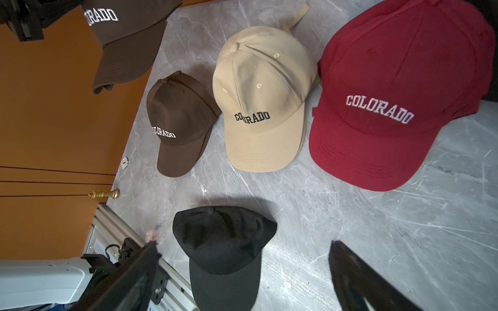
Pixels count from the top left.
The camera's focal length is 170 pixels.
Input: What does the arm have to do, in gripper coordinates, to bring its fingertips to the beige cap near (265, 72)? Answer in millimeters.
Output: Shift 34 mm to the right, 68 mm up and 252 mm forward.
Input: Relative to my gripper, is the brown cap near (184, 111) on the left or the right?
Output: It's left for the brown cap near (184, 111).
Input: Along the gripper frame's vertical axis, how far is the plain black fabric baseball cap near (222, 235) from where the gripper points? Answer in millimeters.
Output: Shift 174 mm down.
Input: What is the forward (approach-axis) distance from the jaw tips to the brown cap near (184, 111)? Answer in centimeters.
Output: 32 cm along the approach axis.
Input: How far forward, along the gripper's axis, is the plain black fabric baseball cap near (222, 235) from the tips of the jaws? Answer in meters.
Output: 0.15 m more.
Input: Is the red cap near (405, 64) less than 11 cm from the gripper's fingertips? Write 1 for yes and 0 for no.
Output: 0
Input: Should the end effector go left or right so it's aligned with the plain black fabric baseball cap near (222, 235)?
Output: Left, as far as I can tell.
